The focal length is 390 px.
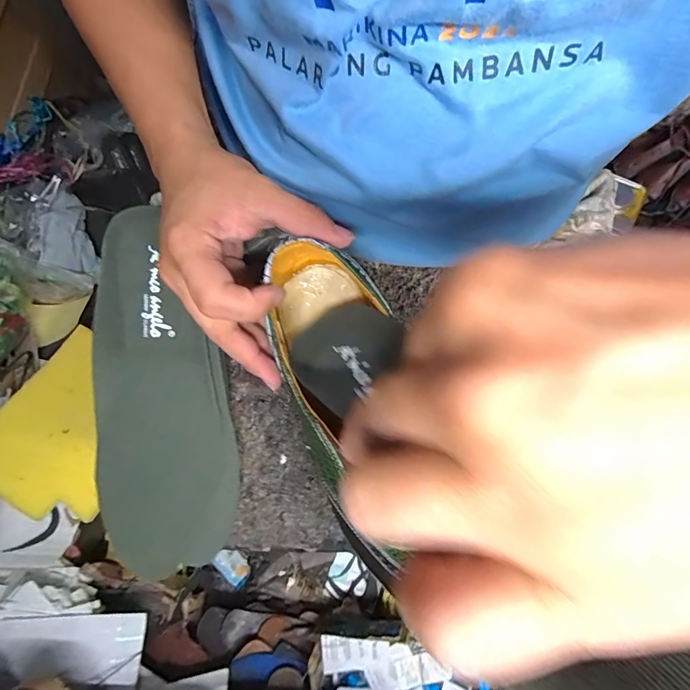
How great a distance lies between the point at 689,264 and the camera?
8.0cm

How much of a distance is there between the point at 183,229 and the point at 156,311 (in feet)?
0.391

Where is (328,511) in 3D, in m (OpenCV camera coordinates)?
(-0.014, 0.137, 0.323)

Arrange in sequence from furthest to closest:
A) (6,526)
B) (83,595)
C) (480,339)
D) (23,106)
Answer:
(23,106) > (6,526) > (83,595) > (480,339)

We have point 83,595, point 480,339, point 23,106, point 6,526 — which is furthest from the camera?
point 23,106

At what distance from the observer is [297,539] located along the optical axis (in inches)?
12.70

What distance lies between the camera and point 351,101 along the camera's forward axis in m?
0.224

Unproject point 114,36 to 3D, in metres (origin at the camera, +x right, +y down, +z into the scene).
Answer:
(-0.149, -0.199, 0.253)

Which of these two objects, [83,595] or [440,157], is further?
[83,595]

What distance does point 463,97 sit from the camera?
20.8cm

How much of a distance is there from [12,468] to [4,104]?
25.75 inches

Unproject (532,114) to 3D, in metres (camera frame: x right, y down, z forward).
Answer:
(0.105, -0.129, 0.219)

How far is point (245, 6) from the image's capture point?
198mm

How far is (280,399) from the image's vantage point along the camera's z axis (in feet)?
1.089

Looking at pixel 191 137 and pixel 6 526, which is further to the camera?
pixel 6 526

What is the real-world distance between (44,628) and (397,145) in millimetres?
751

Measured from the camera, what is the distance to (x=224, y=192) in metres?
0.224

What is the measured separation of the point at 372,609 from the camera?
70.4 cm

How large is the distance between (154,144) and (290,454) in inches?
9.65

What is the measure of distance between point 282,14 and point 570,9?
5.13 inches

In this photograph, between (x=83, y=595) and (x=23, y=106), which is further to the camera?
(x=23, y=106)

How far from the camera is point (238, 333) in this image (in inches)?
9.82

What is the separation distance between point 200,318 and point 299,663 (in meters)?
0.617
